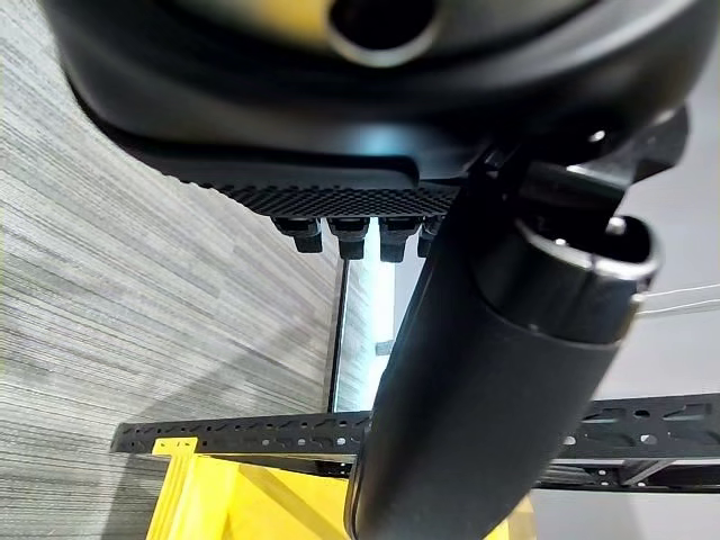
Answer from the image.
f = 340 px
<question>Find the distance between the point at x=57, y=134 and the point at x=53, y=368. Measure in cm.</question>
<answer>~36.7 centimeters</answer>
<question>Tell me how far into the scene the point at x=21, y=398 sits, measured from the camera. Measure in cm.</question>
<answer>~44.1 centimeters</answer>
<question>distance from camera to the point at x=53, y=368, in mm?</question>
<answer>~478 millimeters</answer>
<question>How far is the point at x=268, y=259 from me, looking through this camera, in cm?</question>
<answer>~90.0 centimeters</answer>
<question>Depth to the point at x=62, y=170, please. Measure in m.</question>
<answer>~0.524 meters</answer>
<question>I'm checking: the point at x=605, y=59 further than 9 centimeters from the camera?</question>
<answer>no</answer>
